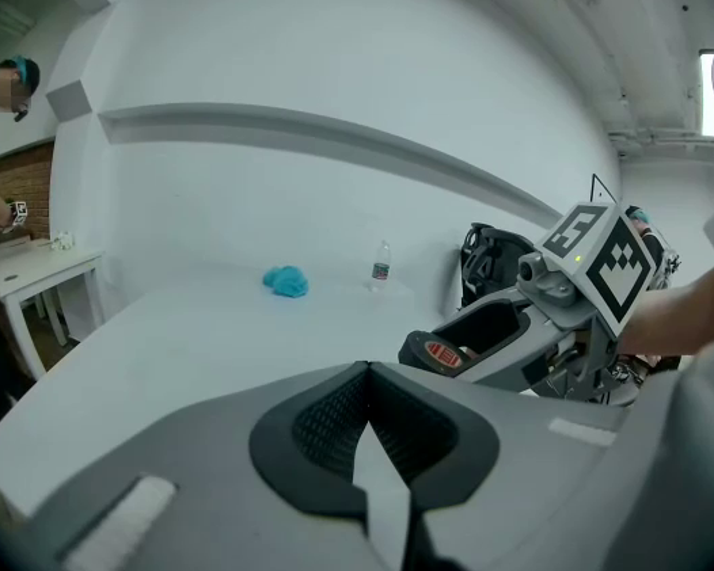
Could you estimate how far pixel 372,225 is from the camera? 43.1 inches
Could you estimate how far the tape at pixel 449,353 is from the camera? 7.0 inches
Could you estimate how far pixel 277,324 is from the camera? 20.7 inches
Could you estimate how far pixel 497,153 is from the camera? 38.3 inches
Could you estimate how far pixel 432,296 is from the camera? 53.0 inches
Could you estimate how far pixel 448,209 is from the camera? 45.8 inches
